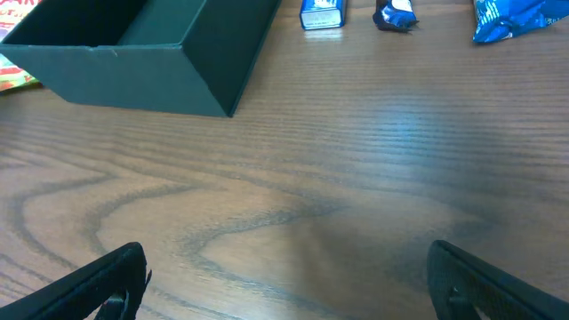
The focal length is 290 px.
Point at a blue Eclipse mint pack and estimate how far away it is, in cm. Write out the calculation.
Position in the image: (394, 17)
Opposite edges: (372, 16), (414, 16)
Size in the image = 414 - 372 = 42 px
True size: about 3.3 cm
Distance from the camera = focal length * true size / size in the image = 290 * 3.3 / 42 = 22.8 cm
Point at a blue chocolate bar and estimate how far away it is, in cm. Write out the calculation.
Position in the image: (324, 16)
Opposite edges: (300, 15), (345, 15)
Size in the image = 345 - 300 = 45 px
True size: about 4.1 cm
Distance from the camera = focal length * true size / size in the image = 290 * 4.1 / 45 = 26.4 cm
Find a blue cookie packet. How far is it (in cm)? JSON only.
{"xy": [508, 18], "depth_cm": 19.7}
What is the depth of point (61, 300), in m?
0.063
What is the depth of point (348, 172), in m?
0.199
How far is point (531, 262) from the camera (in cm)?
15.0
